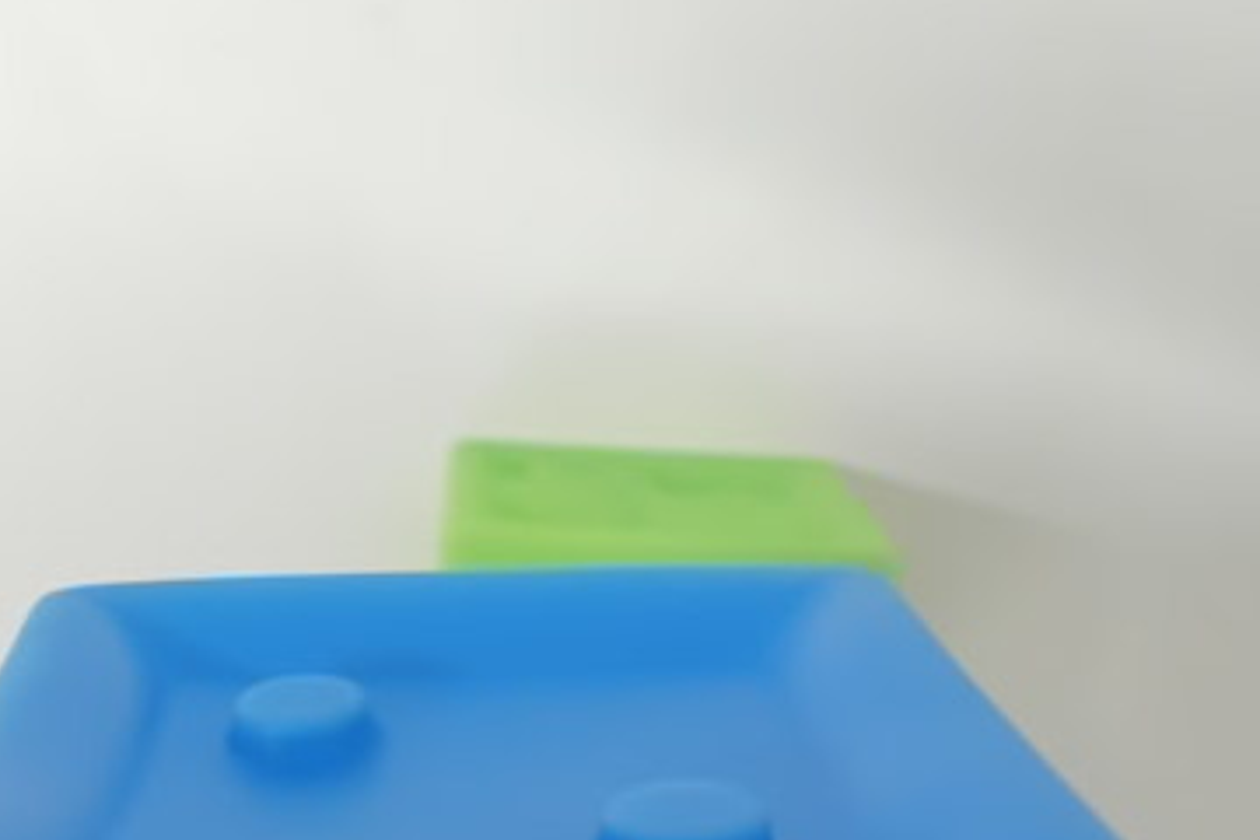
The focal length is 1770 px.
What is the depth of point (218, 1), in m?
0.237
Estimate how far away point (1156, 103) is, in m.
0.241
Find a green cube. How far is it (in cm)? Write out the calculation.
Position in the image: (526, 505)
Opposite edges: (450, 503), (869, 513)
Size in pixels = √((869 - 450)² + (513 - 503)²) = 419 px
Real size ≈ 5.5 cm
Distance from the camera = focal length × real size / size in pixels = 1770 × 5.5 / 419 = 23.2 cm
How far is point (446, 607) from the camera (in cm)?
10.6
